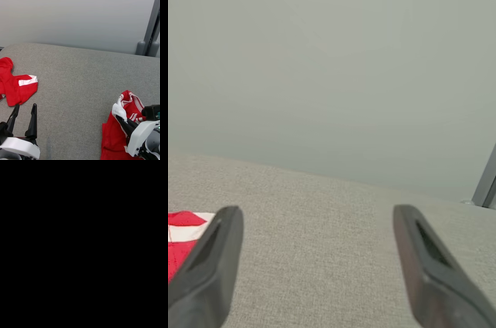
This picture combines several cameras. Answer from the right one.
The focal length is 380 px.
- the surface at (491, 323) distance from lens: 6.8 centimetres
- the surface at (353, 112) observed depth: 75.2 centimetres
- Euclidean distance the surface at (432, 301) to the surface at (483, 211): 46.8 centimetres
- est. distance the surface at (176, 154) to the surface at (349, 266): 29.8 centimetres
- estimated depth of the surface at (349, 266): 33.1 centimetres
- distance camera to the surface at (432, 301): 7.6 centimetres
- the surface at (176, 154) depth estimate: 50.1 centimetres
- distance from camera to the surface at (483, 211): 50.5 centimetres
